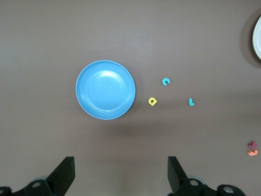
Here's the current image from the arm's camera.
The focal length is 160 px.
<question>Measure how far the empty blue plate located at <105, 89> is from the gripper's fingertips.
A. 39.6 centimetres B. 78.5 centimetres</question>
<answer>A</answer>
